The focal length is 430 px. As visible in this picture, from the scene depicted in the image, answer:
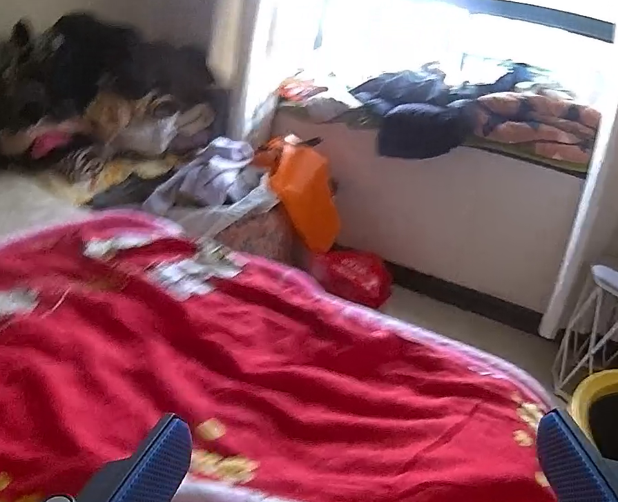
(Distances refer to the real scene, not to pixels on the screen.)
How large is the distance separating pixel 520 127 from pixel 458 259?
578 mm

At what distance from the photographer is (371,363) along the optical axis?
41.6 centimetres

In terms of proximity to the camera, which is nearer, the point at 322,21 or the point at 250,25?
the point at 250,25

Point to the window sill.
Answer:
(525,155)

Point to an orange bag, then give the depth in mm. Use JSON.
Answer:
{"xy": [307, 196], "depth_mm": 1598}

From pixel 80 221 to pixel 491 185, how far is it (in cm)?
133.4

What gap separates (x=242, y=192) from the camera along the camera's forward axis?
5.088ft

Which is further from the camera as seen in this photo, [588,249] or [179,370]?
[588,249]

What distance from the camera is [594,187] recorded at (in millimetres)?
1043

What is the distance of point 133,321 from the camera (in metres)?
0.425

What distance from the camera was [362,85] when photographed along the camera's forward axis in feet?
5.878

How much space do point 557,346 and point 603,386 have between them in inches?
47.53

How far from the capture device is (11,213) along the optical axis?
35.44 inches

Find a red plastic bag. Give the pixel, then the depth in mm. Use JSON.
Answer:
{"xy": [352, 275], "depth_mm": 1591}

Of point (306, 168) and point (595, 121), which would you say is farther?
point (306, 168)

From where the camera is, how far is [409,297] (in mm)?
1700

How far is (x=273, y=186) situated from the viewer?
155.6cm

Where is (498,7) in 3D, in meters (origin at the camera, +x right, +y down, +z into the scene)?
(0.945, -1.336, 1.839)

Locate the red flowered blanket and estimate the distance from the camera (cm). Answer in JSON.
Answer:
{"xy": [221, 389], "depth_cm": 34.7}

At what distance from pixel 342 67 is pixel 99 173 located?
4.506ft

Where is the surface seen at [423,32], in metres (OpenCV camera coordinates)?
(0.595, -1.236, 2.094)
